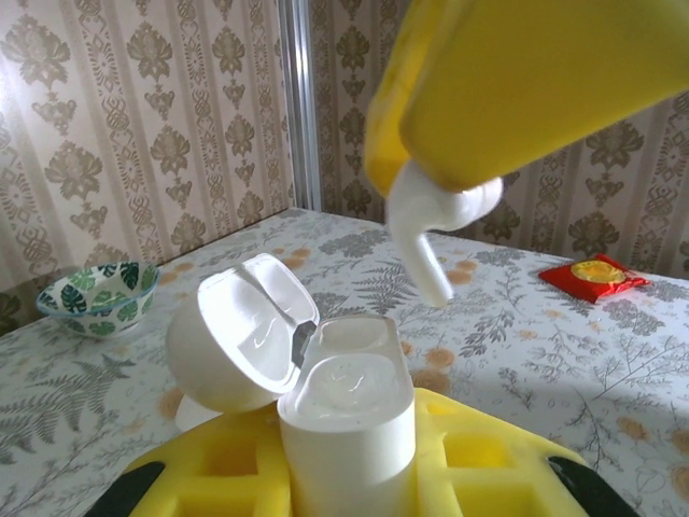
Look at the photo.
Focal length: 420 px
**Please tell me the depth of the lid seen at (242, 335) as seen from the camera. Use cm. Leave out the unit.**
6.4

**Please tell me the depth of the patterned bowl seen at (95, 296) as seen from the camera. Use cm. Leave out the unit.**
50.3

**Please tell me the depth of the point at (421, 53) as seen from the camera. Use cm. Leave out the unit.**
8.6

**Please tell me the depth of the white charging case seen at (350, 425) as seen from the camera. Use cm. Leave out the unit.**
5.6

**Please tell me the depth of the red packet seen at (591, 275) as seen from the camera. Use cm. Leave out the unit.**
52.2

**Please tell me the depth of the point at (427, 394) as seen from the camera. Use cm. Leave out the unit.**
8.2

